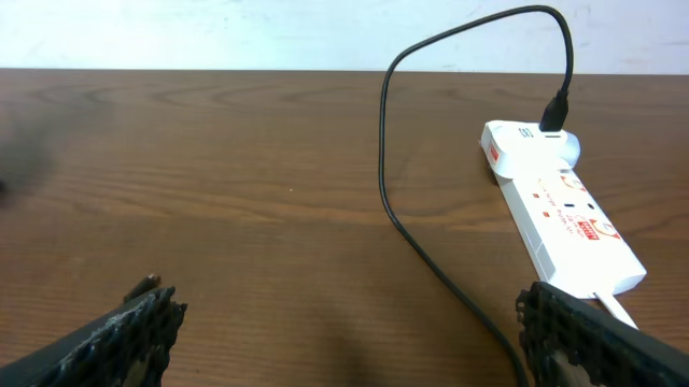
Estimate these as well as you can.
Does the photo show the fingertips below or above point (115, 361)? Above
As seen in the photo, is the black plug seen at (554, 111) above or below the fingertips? Above
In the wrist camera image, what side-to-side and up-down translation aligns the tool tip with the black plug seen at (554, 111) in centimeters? right: 17.6, up: 1.2
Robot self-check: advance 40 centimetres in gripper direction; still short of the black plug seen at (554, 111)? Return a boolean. False
